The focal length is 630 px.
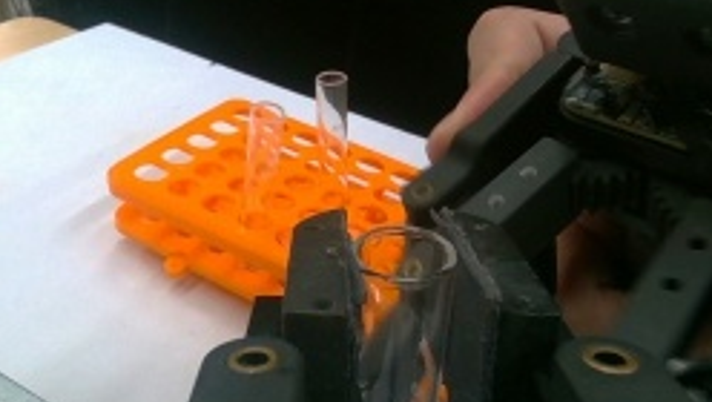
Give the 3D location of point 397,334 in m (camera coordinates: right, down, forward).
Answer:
(0.006, 0.018, 0.083)

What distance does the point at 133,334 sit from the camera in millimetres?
301

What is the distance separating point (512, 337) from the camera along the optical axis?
0.077 m

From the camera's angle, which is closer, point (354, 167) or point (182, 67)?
point (354, 167)

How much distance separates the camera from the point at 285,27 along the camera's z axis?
4.110 ft

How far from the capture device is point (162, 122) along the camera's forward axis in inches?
18.61

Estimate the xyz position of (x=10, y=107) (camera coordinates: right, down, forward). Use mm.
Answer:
(-255, -69, 455)

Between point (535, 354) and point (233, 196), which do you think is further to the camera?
point (233, 196)

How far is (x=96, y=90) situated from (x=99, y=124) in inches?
2.07

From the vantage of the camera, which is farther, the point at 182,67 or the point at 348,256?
the point at 182,67

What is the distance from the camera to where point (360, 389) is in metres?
0.084

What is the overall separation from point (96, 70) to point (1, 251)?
235 millimetres

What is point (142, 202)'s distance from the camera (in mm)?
320

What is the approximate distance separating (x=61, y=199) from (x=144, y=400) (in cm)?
16.4

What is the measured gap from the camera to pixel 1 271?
32.0cm

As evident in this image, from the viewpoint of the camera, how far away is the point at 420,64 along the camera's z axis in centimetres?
113.6
